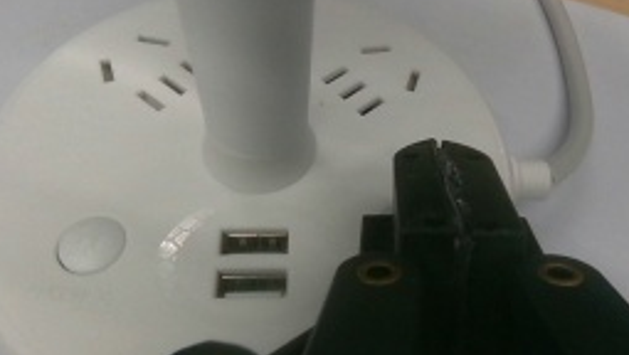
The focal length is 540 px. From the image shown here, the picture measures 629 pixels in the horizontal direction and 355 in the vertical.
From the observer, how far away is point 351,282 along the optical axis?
72 millimetres

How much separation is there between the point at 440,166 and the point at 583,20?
146 millimetres

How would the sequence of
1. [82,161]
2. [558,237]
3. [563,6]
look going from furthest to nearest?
[563,6] → [558,237] → [82,161]

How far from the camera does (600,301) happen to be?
0.209 ft

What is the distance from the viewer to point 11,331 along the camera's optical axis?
3.91 inches

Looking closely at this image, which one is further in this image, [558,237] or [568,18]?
[568,18]

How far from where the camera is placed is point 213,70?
0.302 ft

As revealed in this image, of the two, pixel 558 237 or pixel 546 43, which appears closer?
pixel 558 237

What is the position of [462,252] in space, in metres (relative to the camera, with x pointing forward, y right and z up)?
(0.075, 0.021, -0.011)

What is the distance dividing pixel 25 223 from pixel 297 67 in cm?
6.1

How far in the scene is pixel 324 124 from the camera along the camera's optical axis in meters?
0.125

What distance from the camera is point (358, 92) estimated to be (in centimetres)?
13.1

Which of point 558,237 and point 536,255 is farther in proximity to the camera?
point 558,237

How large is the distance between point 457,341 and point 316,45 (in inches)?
3.44

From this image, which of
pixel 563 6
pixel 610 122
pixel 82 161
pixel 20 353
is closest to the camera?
pixel 20 353

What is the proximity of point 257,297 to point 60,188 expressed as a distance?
0.047 m

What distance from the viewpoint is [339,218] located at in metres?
0.111

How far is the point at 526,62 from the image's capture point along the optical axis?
0.599 ft

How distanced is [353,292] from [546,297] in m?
0.025

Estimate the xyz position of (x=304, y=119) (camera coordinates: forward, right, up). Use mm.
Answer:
(108, -2, 12)

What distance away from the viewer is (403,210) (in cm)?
8.2

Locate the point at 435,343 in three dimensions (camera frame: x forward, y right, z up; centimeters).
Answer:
(7.8, 1.8, -2.5)
